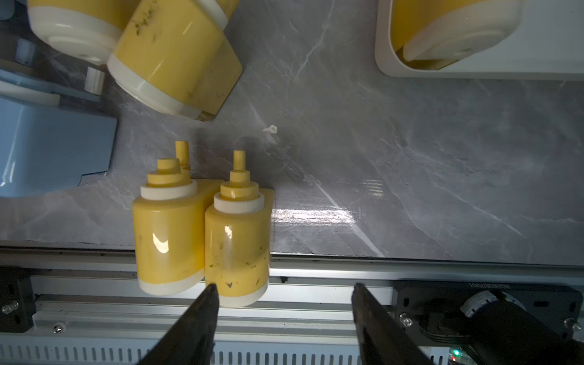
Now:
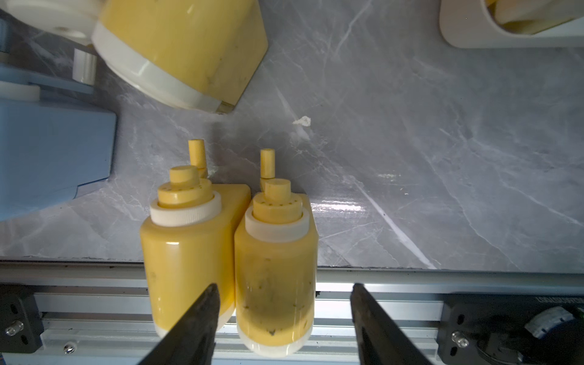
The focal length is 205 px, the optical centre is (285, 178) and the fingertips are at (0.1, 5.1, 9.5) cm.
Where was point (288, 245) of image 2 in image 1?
[243, 216]
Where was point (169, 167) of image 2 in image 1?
[157, 158]
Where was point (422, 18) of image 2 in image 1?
[362, 53]
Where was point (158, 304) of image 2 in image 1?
[142, 261]
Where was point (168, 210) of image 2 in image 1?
[155, 188]
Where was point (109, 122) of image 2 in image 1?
[111, 125]
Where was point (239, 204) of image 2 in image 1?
[212, 191]
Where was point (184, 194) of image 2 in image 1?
[168, 177]
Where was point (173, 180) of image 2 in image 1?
[160, 167]
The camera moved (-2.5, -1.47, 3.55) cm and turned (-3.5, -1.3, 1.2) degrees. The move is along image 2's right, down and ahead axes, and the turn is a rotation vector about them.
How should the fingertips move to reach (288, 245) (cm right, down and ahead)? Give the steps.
Same point in image 1: (243, 216)
Lens distortion: small
With the camera's turn undone = (243, 216) rotated by (3.5, 1.3, -1.2) degrees = (249, 204)
Parallax in y = 204 - 245 = -41 px
Pixels from centre = 204 - 178 = 26 px
Depth = (focal length * move down - pixels from centre * move ahead) / parallax = (205 * (-1.47) - 26 * 3.55) / (-41) = (-301.35 - 92.3) / (-41) = -393.65 / (-41) = 9.6 cm
Right of the camera: about 0.1 cm
Down from the camera: about 2.9 cm
Offset = (right, down, depth) - fingertips = (0.1, 2.9, 9.6) - (0.1, 5.1, 9.5) = (0.0, -2.2, 0.1) cm
Is that point where the fingertips would close? no
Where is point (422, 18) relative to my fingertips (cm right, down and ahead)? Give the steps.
Same point in image 1: (362, 53)
Lens distortion: small
With the camera's turn undone = (362, 53) rotated by (3.5, 1.3, -1.2) degrees = (368, 32)
Parallax in x = 368 - 422 = -54 px
Pixels from centre = 368 - 285 = 83 px
Depth = (focal length * move right - pixels from centre * move ahead) / parallax = (205 * (-2.5) - 83 * 3.55) / (-54) = (-512.5 - 294.65) / (-54) = -807.15 / (-54) = 14.9 cm
Right of the camera: about 10.0 cm
Down from the camera: about -10.9 cm
Offset = (right, down, depth) - fingertips = (10.0, -10.9, 14.9) - (0.1, 5.1, 9.5) = (9.9, -16.0, 5.4) cm
Is that point where the fingertips would close? no
